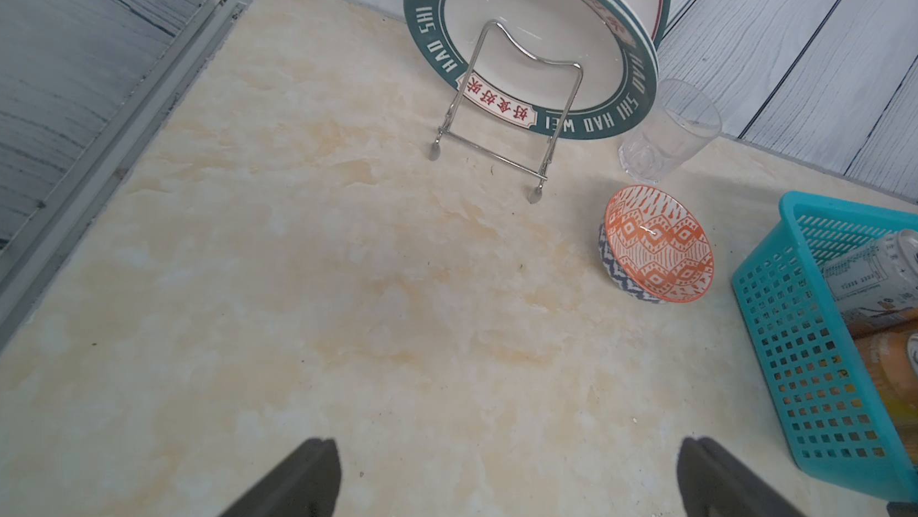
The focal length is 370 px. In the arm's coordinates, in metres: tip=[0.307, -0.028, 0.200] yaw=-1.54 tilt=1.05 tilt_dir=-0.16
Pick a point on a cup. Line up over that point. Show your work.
Cup: at (669, 135)
Going straight down, the gripper lands at: (408, 467)
Gap right in the picture ≈ 0.227 m
Gap up in the picture ≈ 0.277 m
Picture right, in the arm's axes = (cos(yaw), sin(yaw)) = (cos(-1.54), sin(-1.54)) = (0.031, -1.000)
Picture up, in the arm's axes = (-sin(yaw), cos(yaw)) = (1.000, 0.031)
Move = gap right · picture right + gap up · picture up = 0.227 · (0.031, -1.000) + 0.277 · (1.000, 0.031) = (0.284, -0.218) m
New position = tip + move = (0.307, -0.028) + (0.284, -0.218) = (0.591, -0.246) m
Distance to move = √(0.284² + (-0.218)²) = 0.358 m
Lined up before the move (within 0.02 m)? 0.358 ≥ 0.02, so no
